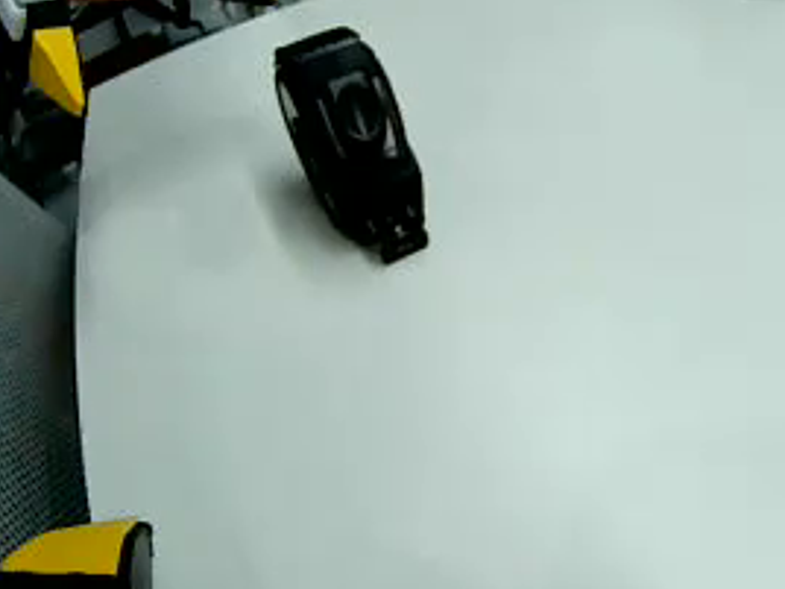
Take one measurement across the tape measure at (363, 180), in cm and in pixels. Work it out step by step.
Actual size: about 11.1 cm
Edges: (316, 37), (391, 262)
Size in the image = sqrt((391 - 316)^2 + (262 - 37)^2) = 237 px
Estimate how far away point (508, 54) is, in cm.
42.4
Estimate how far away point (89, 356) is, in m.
0.247
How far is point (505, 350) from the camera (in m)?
0.237
